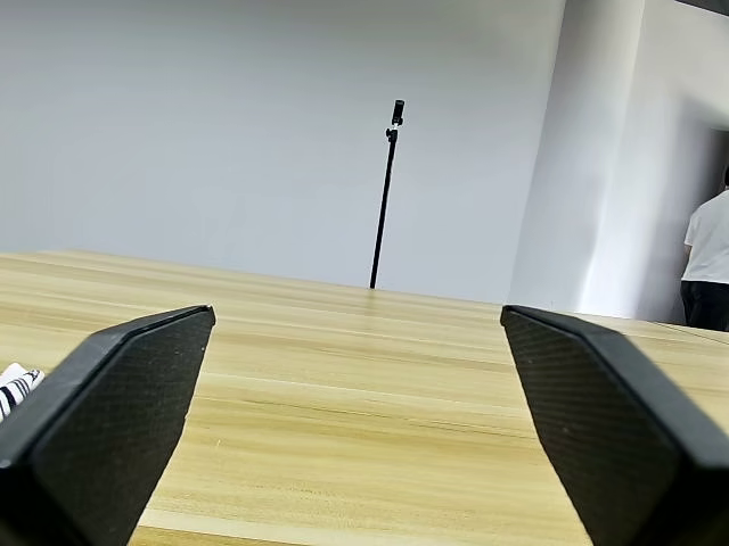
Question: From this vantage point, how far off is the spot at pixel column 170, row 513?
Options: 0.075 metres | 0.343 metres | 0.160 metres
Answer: 0.160 metres

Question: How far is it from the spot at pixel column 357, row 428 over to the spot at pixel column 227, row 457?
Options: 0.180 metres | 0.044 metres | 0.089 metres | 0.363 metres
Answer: 0.089 metres

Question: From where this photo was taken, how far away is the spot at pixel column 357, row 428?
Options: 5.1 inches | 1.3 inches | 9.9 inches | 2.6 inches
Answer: 9.9 inches

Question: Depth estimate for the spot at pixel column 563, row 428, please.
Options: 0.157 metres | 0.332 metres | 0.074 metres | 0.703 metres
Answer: 0.074 metres

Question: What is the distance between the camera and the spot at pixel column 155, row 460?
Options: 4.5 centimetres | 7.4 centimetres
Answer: 7.4 centimetres

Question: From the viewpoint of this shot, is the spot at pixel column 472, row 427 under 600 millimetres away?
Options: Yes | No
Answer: Yes

